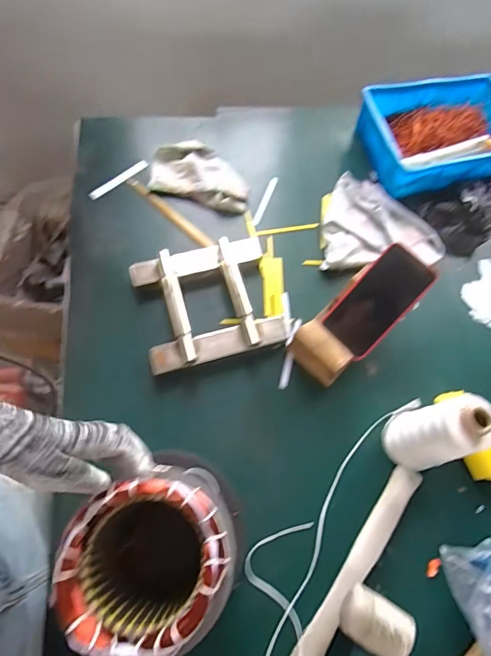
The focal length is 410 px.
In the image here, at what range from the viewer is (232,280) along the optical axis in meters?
0.604

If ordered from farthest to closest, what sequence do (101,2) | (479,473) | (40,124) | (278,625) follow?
(40,124)
(101,2)
(479,473)
(278,625)

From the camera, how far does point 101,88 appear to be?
4.440 ft

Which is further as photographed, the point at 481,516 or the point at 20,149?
the point at 20,149

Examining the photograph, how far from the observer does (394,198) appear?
0.732 m

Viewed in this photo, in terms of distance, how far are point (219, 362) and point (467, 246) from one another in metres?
0.468

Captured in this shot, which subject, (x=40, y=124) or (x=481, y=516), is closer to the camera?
(x=481, y=516)

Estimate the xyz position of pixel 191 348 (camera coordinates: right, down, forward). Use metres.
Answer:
(-0.072, 0.027, 0.566)

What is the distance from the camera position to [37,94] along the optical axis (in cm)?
136.7

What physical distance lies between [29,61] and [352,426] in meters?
1.440

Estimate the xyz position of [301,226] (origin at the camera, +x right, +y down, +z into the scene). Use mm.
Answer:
(98, -175, 704)

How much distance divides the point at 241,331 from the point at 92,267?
253mm

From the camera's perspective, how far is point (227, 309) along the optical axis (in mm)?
637

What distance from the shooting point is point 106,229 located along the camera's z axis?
0.677 meters

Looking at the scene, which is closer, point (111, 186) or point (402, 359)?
point (402, 359)

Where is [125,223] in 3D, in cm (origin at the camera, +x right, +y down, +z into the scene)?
(-19.6, -17.1, 68.5)

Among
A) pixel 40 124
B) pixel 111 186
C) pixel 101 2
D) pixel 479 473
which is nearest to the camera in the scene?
pixel 479 473

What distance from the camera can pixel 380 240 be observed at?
2.280 feet

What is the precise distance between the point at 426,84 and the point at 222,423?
2.367ft

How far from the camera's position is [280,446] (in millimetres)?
566

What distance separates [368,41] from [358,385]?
127.4 centimetres

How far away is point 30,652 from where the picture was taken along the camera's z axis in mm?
435

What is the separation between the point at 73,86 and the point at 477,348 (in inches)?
55.61
